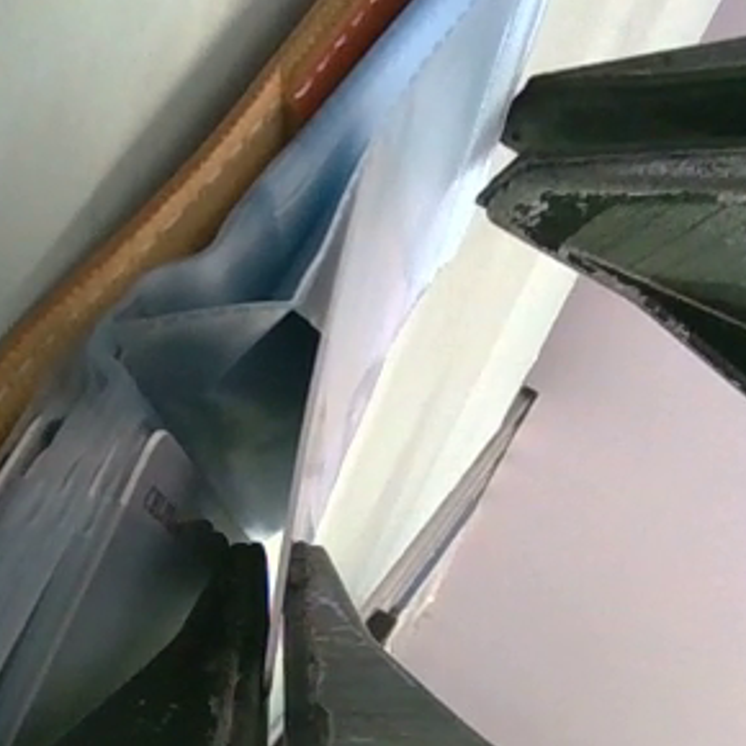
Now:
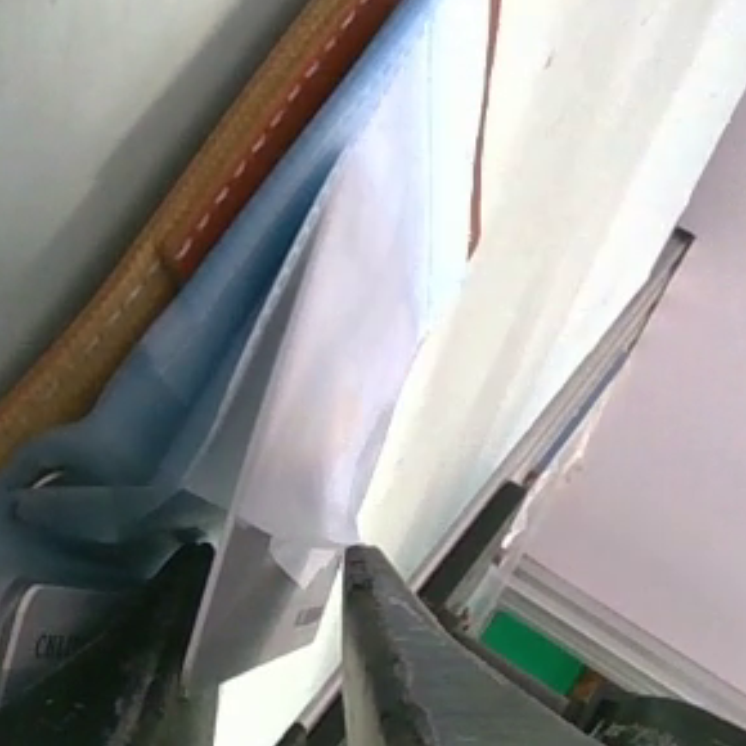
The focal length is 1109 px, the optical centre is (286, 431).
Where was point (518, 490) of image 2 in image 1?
[387, 619]
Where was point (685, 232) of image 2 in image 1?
[530, 390]
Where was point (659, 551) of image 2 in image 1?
[501, 700]
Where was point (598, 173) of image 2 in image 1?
[488, 303]
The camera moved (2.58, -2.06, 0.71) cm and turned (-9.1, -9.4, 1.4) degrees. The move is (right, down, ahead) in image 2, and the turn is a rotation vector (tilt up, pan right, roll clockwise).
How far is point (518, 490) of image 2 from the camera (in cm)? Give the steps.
Match in image 1: (387, 619)
Lens distortion: small
Corrected for the turn = (387, 619) rotated by (9.1, 9.4, -1.4) degrees = (575, 439)
Shift in x = 575 - 518 = 57 px
Pixels from centre = 575 - 286 = 289 px
Depth = (focal length * move right - pixels from centre * move ahead) / shift = (1109 * 2.58 - 289 * 0.71) / 57 = (2861.22 - 205.19) / 57 = 2656.03 / 57 = 46.6 cm
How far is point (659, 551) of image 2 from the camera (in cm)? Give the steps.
Match in image 1: (501, 700)
Lens distortion: small
Corrected for the turn = (501, 700) rotated by (9.1, 9.4, -1.4) degrees = (694, 519)
Shift in x = 694 - 659 = 35 px
Pixels from centre = 694 - 286 = 408 px
Depth = (focal length * move right - pixels from centre * move ahead) / shift = (1109 * 2.58 - 408 * 0.71) / 35 = (2861.22 - 289.68) / 35 = 2571.54 / 35 = 73.5 cm
